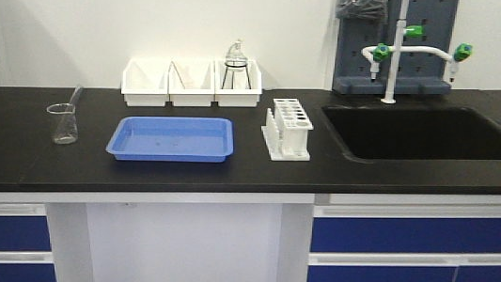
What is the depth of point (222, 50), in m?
1.690
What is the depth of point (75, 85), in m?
1.768
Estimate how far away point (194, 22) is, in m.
1.666
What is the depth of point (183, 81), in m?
1.730
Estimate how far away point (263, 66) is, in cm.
172.5
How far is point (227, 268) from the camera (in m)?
1.676
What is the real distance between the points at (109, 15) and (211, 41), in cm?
38.3
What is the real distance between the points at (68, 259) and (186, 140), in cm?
48.9
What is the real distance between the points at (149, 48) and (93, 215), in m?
0.644
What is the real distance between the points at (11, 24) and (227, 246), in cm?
112.8
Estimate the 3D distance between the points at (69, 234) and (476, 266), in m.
1.126
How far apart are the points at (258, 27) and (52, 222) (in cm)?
100.2
